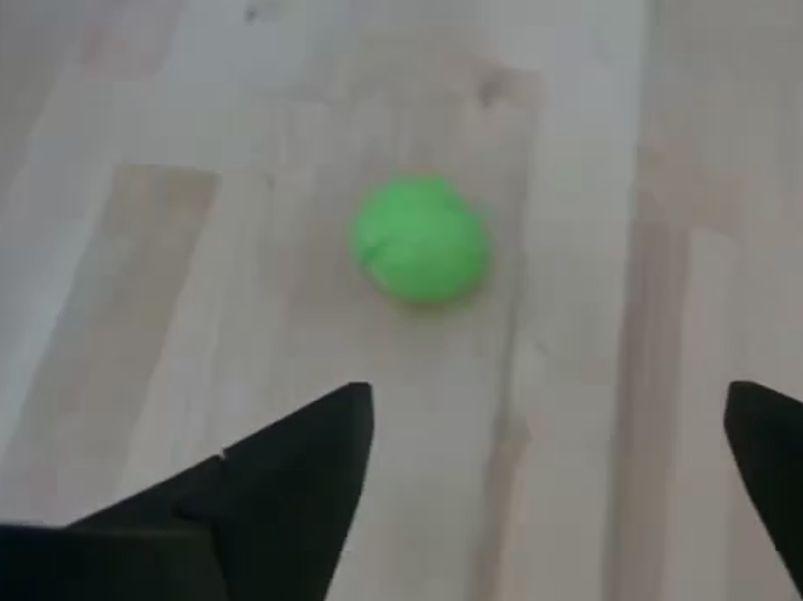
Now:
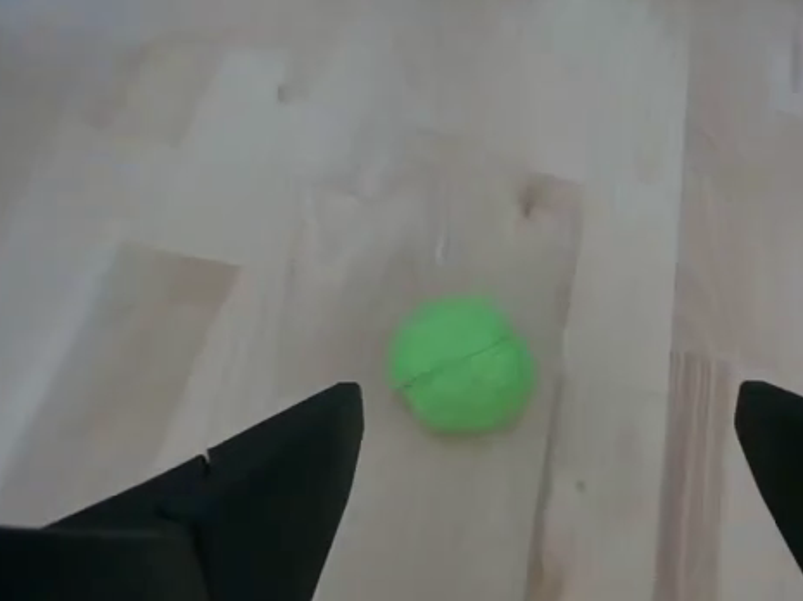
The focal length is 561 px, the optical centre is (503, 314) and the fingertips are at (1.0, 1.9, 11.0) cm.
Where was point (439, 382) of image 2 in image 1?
[393, 250]
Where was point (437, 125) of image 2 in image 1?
[397, 29]
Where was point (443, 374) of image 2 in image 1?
[397, 243]
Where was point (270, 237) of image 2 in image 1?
[247, 144]
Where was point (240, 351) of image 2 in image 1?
[226, 246]
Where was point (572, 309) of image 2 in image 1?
[530, 190]
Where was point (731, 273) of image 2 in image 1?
[691, 144]
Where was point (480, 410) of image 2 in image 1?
[440, 281]
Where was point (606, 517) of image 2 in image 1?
[568, 375]
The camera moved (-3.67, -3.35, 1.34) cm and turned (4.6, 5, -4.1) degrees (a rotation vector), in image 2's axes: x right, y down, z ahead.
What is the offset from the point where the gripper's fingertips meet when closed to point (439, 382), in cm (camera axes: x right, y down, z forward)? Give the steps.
Match in image 1: (393, 250)
Lens distortion: small
With the camera's turn undone = (393, 250) rotated by (-4.6, -5, 4.1) degrees = (345, 285)
Shift in y = 285 - 382 = -97 px
Pixels from centre = 285 - 314 = -29 px
Depth = (focal length × move down - pixels from centre × move ahead) / shift = (561 × (-3.35) - (-29) × 1.34) / (-97) = (-1879.35 - (-38.86)) / (-97) = -1840.49 / (-97) = 19.0 cm
Right of the camera = (x - centre x) × depth / focal length = (439 - 503) × 19.0 / 561 = -2.2 cm
Down from the camera = (y - centre y) × depth / focal length = (382 - 314) × 19.0 / 561 = 2.3 cm
From the fingertips = (right, down, depth) - fingertips = (-2.2, 2.3, 19.0) - (1.0, 1.9, 11.0) = (-3.2, 0.4, 8.0) cm
Between the fingers? no
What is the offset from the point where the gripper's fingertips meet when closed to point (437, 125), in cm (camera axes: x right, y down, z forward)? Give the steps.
Match in image 1: (397, 29)
Lens distortion: small
With the camera's turn undone = (397, 29) rotated by (-4.6, -5, 4.1) degrees = (369, 71)
Shift in x = 369 - 437 = -68 px
Pixels from centre = 369 - 503 = -134 px
Depth = (focal length × move right - pixels from centre × move ahead) / shift = (561 × (-3.67) - (-134) × 1.34) / (-68) = (-2058.87 - (-179.56)) / (-68) = -1879.31 / (-68) = 27.6 cm
Right of the camera = (x - centre x) × depth / focal length = (437 - 503) × 27.6 / 561 = -3.2 cm
Down from the camera = (y - centre y) × depth / focal length = (125 - 314) × 27.6 / 561 = -9.3 cm
From the fingertips = (right, down, depth) - fingertips = (-3.2, -9.3, 27.6) - (1.0, 1.9, 11.0) = (-4.2, -11.2, 16.6) cm
Between the fingers? no
